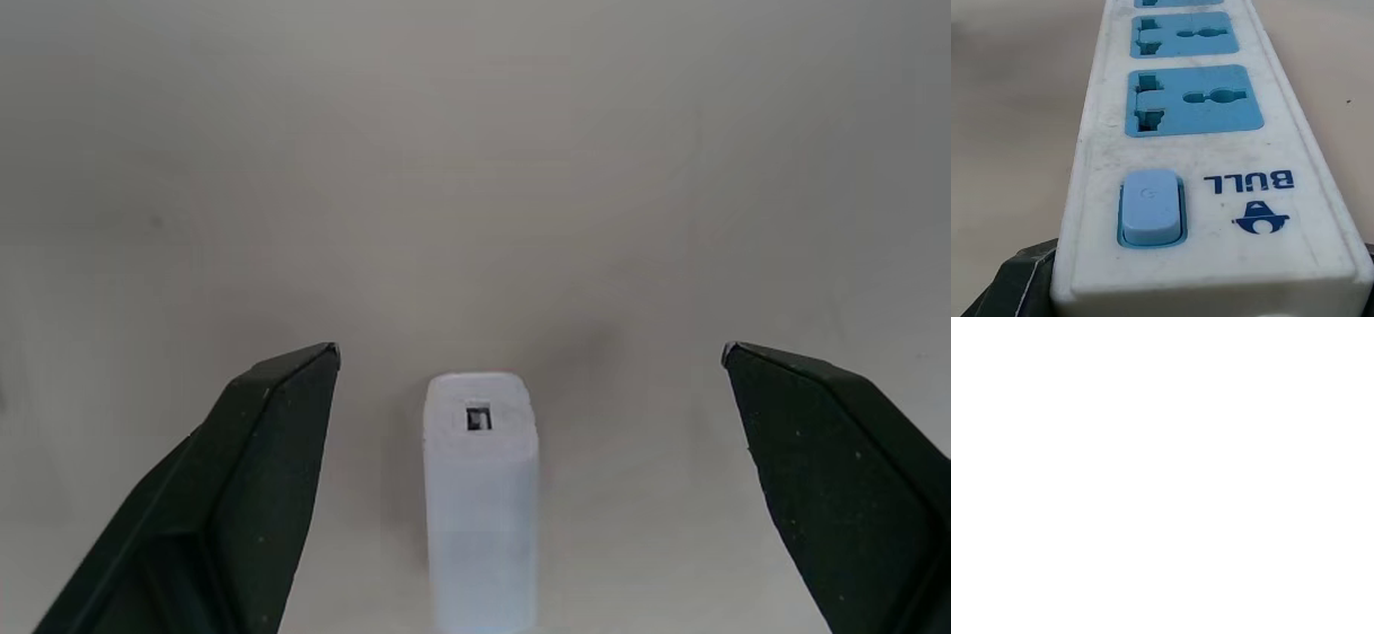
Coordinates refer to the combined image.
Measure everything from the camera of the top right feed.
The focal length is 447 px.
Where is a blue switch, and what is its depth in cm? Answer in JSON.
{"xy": [1149, 208], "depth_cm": 8.0}
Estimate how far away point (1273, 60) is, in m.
0.127
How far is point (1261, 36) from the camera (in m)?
0.138
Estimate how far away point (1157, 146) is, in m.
0.098
